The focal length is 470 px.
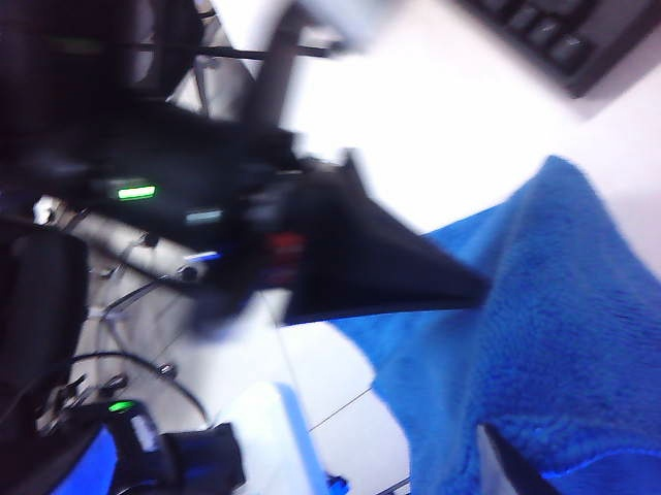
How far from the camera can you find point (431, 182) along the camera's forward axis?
345 mm

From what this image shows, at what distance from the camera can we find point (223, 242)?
16.0cm

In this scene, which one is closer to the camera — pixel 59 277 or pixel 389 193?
pixel 389 193

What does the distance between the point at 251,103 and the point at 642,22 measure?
0.755 feet

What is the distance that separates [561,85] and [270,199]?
0.709 feet

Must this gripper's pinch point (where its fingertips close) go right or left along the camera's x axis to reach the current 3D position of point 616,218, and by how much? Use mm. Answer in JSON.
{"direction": "right", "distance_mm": 164}

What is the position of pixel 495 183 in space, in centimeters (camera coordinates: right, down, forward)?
(10.5, -4.2, 31.2)

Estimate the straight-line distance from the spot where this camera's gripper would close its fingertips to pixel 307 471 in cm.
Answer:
31.5

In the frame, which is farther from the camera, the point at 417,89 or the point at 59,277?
the point at 59,277

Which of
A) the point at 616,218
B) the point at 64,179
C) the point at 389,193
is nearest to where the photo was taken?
the point at 64,179

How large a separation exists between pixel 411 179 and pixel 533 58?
0.113m

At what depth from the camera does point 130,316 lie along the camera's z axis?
2039 mm

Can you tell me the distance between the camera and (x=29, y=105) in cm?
16.4

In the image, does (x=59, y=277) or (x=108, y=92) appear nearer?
(x=108, y=92)

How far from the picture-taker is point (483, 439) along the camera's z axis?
3.56 inches

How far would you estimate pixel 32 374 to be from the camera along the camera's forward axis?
1.392m

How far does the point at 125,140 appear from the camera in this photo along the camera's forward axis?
17.0 centimetres

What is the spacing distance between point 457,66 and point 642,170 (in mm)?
152

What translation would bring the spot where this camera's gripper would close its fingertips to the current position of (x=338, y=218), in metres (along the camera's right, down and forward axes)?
(0.010, -0.048, 0.079)

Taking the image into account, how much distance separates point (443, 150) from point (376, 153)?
6.2 centimetres

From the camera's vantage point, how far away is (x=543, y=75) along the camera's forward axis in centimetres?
30.4

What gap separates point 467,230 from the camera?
0.299 meters

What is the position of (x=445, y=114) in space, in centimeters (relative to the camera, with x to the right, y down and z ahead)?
(8.1, -9.7, 34.8)

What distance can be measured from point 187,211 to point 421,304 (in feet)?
0.320

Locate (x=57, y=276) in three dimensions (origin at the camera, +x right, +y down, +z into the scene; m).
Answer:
(-0.863, 0.096, 1.461)

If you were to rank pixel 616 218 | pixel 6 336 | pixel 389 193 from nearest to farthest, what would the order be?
pixel 616 218
pixel 389 193
pixel 6 336

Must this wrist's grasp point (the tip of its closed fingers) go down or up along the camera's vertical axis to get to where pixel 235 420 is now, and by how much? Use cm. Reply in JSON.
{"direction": "down", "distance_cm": 12.4}
